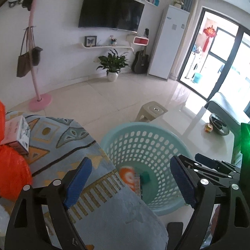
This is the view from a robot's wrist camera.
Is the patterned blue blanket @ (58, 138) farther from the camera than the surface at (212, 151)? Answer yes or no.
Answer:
No.
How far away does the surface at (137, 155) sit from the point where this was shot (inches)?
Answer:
17.4 inches.
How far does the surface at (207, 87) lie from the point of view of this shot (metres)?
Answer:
2.682 metres.
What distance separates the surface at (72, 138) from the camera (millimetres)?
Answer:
176 millimetres.
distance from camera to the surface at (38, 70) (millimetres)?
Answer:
1115 millimetres.
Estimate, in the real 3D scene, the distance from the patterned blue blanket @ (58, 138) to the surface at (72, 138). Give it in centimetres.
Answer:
2.5 centimetres.
